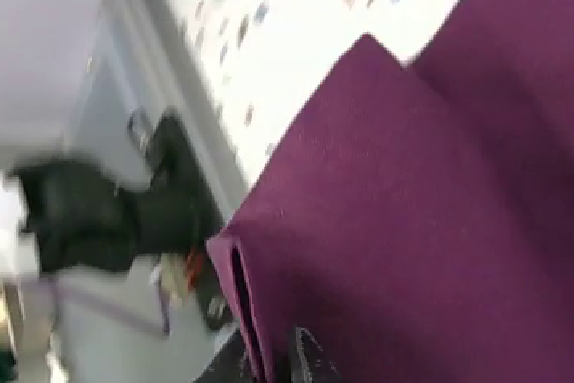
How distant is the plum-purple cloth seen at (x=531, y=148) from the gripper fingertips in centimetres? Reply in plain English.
About 15.4 centimetres.
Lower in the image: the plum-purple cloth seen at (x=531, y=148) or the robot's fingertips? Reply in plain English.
The robot's fingertips are lower in the image.
